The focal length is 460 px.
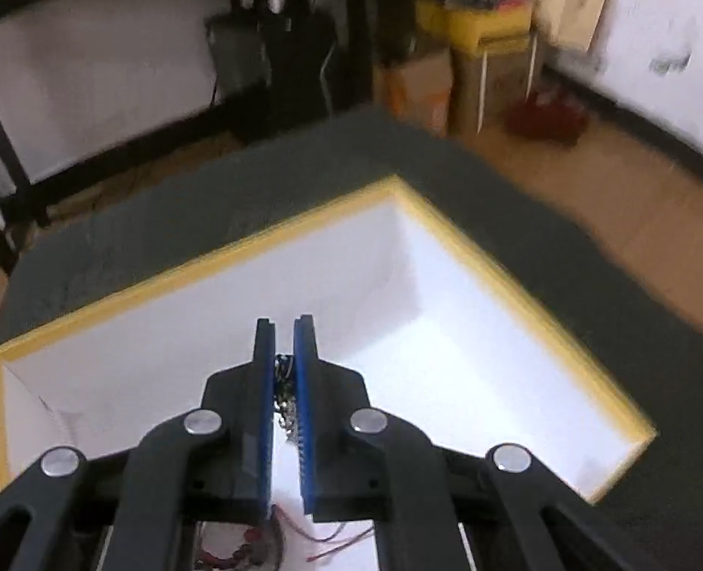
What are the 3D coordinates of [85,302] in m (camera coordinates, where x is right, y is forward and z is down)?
(-0.257, 0.395, 0.023)

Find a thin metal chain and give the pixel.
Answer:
(287, 408)

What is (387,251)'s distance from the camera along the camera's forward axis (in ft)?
1.200

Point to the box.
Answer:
(481, 342)

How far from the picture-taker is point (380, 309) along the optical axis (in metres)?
0.380

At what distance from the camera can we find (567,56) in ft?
4.437

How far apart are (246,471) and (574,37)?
1532 millimetres

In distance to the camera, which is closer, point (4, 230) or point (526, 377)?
point (526, 377)

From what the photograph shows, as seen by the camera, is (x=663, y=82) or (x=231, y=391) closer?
(x=231, y=391)

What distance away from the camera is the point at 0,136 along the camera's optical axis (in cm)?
88.9

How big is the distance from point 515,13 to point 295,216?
102.0 cm

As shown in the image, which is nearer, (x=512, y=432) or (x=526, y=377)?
(x=526, y=377)

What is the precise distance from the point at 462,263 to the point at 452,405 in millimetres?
109

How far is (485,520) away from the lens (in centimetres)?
7.3

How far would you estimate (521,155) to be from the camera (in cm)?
125.3

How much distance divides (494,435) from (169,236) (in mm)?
365

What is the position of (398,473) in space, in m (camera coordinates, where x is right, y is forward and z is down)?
(0.009, 0.073, 0.032)

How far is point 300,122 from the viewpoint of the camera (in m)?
1.102

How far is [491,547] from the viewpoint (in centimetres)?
6.8
